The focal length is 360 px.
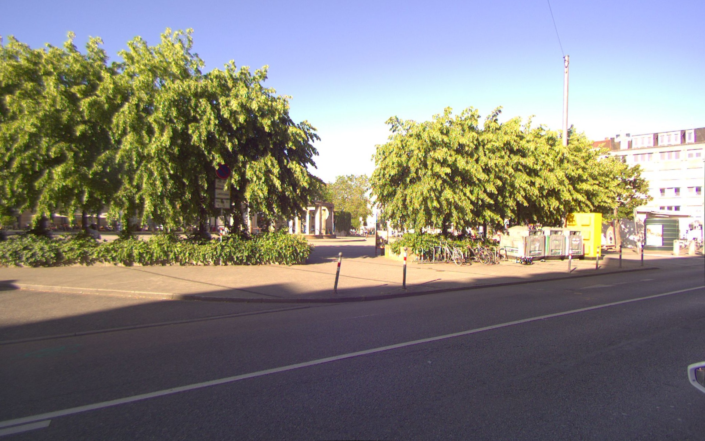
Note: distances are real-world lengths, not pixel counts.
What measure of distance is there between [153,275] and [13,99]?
21.9 ft

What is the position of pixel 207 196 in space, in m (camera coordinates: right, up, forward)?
(-5.59, 0.97, 13.70)

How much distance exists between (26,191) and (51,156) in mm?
1430

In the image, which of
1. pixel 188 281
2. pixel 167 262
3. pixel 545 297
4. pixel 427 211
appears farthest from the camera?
pixel 427 211

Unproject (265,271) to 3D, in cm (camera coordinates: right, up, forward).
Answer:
(-288, -148, 1156)

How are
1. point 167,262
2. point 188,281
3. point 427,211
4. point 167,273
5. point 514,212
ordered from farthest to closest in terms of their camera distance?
point 514,212 > point 427,211 > point 167,262 > point 167,273 > point 188,281

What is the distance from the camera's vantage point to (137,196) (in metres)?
12.7

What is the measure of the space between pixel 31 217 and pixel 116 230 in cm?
257

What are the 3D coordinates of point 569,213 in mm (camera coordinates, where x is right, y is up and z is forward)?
(12011, 526, 20247)

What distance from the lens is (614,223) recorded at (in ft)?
121

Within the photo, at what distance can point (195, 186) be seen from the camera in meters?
12.7

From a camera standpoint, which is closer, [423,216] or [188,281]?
[188,281]

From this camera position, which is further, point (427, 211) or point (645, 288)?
point (427, 211)

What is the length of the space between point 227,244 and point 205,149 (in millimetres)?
3390

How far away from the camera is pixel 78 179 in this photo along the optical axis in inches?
456

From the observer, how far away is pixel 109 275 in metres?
10.0

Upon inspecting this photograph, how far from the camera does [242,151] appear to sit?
13.3 m

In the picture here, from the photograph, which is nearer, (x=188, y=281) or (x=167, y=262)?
(x=188, y=281)

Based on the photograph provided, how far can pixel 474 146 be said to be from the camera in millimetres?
17094

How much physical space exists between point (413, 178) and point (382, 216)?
2.28 meters

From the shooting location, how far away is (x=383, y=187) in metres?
17.0

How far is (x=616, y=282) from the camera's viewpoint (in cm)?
1074

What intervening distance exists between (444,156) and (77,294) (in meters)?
13.1
